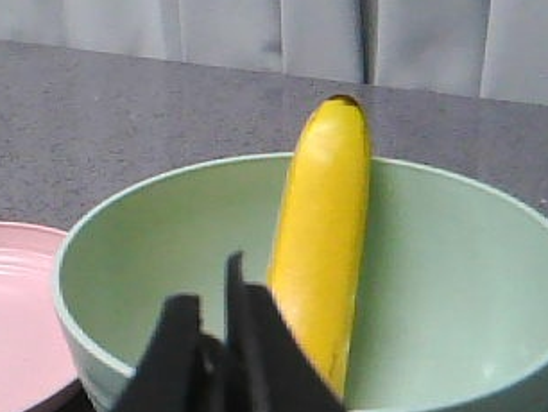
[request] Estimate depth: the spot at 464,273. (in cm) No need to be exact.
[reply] About 41 centimetres
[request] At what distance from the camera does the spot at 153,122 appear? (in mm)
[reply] About 757 millimetres
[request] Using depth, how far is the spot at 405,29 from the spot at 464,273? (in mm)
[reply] About 448 millimetres
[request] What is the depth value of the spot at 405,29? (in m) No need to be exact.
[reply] About 0.81 metres
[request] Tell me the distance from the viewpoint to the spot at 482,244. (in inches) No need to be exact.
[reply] About 16 inches
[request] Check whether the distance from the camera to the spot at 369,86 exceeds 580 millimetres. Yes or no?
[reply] Yes
